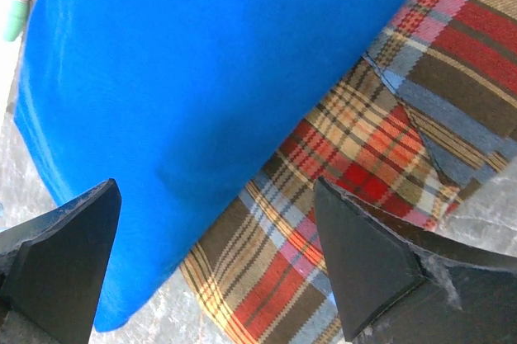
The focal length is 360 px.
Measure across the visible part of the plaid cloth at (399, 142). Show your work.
Actual size: about 7.3 cm
Endpoints: (334, 88), (465, 198)
Size in pixels = sqrt((465 - 334)^2 + (198 - 88)^2) = 171 px
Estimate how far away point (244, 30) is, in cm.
14.6
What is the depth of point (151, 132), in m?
0.177
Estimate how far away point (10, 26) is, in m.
0.482
